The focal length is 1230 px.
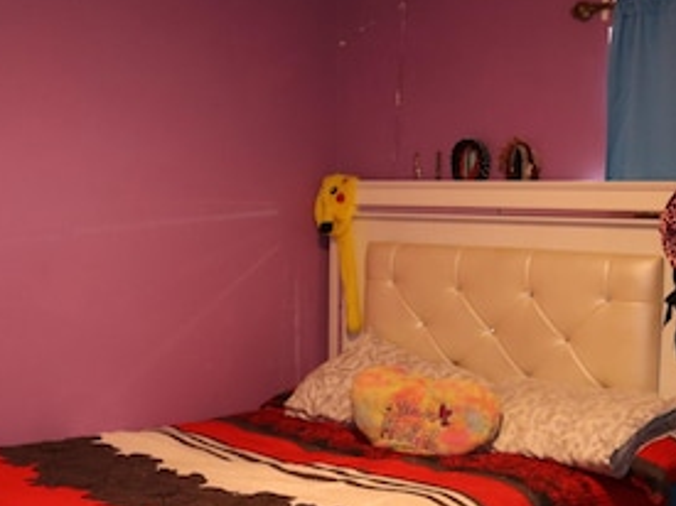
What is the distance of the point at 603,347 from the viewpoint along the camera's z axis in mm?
4126

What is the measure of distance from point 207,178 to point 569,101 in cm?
132

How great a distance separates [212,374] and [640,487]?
1712mm

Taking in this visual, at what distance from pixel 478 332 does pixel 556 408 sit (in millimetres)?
647

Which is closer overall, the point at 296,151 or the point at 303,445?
the point at 303,445

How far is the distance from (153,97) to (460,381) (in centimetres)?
151

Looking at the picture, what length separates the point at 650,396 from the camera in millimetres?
3904

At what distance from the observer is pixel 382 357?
448 centimetres

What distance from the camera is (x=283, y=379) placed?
5.04 metres

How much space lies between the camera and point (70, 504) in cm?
320

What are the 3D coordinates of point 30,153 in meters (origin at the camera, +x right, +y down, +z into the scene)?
(-1.03, -0.34, 4.09)

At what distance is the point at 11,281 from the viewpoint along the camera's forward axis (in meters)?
4.04

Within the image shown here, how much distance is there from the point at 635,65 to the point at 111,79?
174cm

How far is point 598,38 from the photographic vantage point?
4.30m

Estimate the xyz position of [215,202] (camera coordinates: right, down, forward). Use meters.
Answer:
(-0.47, -0.19, 4.70)

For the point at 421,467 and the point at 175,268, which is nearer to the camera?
the point at 421,467

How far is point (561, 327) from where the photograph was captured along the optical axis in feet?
13.9

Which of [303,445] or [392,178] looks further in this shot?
[392,178]

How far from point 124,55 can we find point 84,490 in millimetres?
1696

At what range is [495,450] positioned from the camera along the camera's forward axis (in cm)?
388

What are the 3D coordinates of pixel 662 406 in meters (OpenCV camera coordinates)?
(0.96, 0.46, 3.82)
